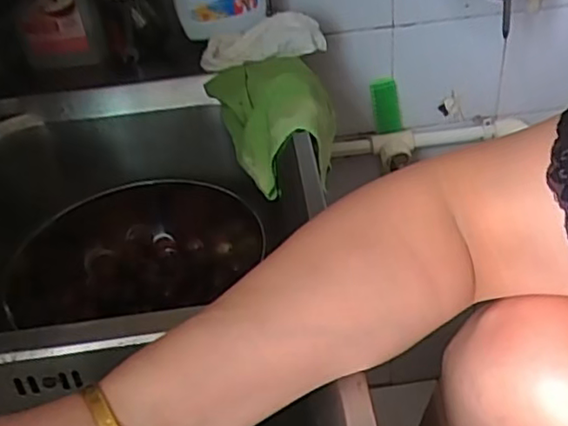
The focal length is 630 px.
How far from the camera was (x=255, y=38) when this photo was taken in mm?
717

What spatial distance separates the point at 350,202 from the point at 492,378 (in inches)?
5.10

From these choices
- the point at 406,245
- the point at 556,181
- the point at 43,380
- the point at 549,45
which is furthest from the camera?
the point at 549,45

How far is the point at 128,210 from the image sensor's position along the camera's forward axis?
74.7 cm

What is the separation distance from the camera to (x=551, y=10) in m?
0.75

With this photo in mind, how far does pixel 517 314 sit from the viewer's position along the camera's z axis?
36.6 centimetres

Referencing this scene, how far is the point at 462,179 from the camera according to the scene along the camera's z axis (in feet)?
1.16

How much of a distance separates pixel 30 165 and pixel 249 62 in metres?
0.26

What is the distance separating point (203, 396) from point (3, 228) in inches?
19.95

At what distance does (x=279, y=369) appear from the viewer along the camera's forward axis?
1.036 ft

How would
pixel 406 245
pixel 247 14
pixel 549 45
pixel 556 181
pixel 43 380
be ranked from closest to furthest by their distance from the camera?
pixel 556 181, pixel 406 245, pixel 43 380, pixel 247 14, pixel 549 45

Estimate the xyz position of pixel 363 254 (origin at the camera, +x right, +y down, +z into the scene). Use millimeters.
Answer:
(42, 22, 335)

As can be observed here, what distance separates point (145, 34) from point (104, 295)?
306mm

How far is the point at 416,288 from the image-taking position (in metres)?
0.33

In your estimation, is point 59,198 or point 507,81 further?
point 507,81

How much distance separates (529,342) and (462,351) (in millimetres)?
54

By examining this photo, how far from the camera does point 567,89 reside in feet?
2.79

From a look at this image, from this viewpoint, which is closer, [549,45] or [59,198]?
[59,198]

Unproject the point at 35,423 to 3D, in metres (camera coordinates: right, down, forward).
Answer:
(-0.104, 0.088, 0.268)

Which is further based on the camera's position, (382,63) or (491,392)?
(382,63)

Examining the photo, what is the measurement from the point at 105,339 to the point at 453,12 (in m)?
0.58

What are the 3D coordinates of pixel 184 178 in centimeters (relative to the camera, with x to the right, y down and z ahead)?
(-10.9, -3.8, 70.5)

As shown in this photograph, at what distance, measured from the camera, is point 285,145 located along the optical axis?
584 millimetres
